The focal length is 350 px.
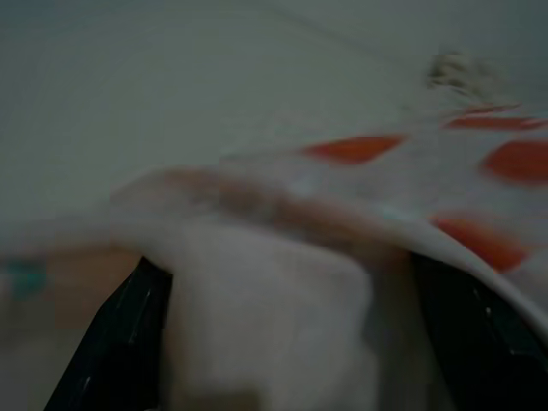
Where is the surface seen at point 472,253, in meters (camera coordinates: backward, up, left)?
(-0.080, -0.011, -0.045)

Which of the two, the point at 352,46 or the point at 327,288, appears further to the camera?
the point at 352,46

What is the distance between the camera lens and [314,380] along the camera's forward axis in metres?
0.078

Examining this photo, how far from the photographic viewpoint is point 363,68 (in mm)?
868

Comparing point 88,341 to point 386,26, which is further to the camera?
point 386,26

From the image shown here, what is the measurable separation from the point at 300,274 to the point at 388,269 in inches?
0.94

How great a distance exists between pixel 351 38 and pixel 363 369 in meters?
0.957

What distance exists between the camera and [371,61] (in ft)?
2.886

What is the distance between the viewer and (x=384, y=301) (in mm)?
90

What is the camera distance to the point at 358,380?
83mm

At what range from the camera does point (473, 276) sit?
7.7 centimetres

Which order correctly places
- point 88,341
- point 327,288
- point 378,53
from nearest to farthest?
point 88,341 → point 327,288 → point 378,53

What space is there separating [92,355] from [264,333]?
3.3cm

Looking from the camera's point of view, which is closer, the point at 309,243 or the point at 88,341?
the point at 88,341

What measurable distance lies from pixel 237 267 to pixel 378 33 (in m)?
0.986

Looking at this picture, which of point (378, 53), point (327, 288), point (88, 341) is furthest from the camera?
point (378, 53)

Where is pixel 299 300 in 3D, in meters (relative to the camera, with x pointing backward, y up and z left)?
(-0.083, -0.023, -0.005)

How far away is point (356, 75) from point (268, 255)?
0.861m

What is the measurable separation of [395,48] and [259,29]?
0.354 metres

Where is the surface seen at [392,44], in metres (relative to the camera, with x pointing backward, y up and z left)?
(-0.900, 0.414, -0.300)

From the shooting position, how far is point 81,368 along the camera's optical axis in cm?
6.3

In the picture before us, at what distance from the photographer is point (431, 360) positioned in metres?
0.086

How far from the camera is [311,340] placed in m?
0.080
